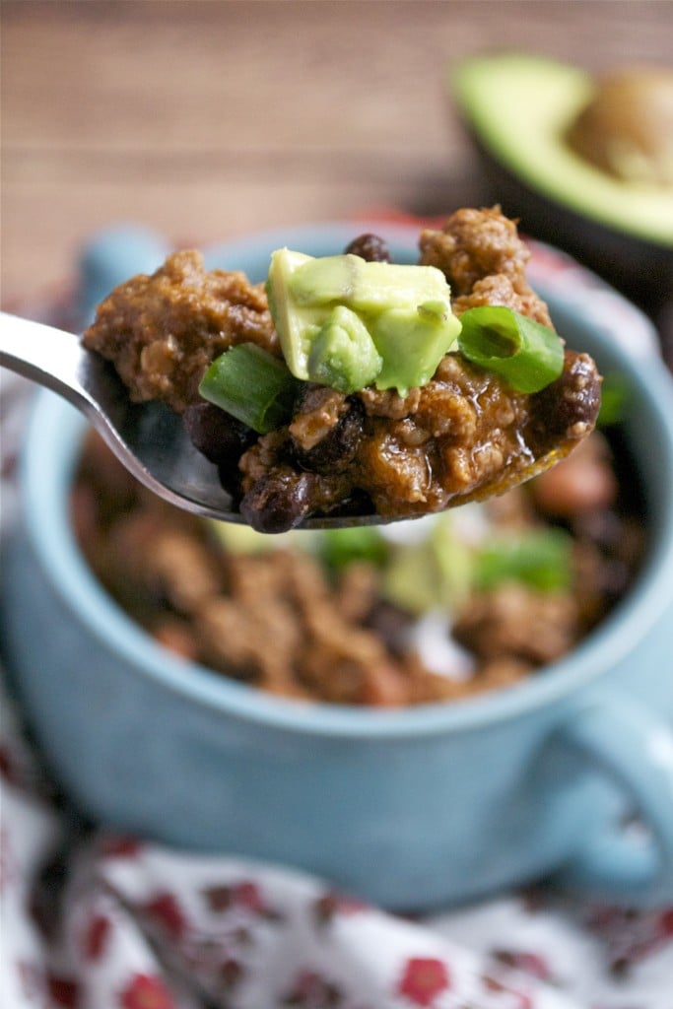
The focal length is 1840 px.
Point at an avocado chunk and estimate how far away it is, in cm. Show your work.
Pixel: (360, 320)
Edges: (268, 300), (454, 340)
Size in pixels = sqrt((454 - 268)^2 + (340 - 300)^2) = 190 px
Physical size: about 1.8 cm
Depth = focal length * physical size / size in pixels = 1840 * 1.8 / 190 = 17.4 cm
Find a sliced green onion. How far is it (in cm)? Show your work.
Pixel: (511, 346)
Edges: (460, 319), (560, 372)
Size in pixels = sqrt((560 - 460)^2 + (372 - 319)^2) = 113 px
Physical size: about 1.1 cm
Depth = focal length * physical size / size in pixels = 1840 * 1.1 / 113 = 17.9 cm
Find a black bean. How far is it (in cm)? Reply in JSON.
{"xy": [335, 443], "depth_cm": 18.1}
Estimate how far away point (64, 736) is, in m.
0.25
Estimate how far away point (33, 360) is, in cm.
18.9
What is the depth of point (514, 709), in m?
0.23
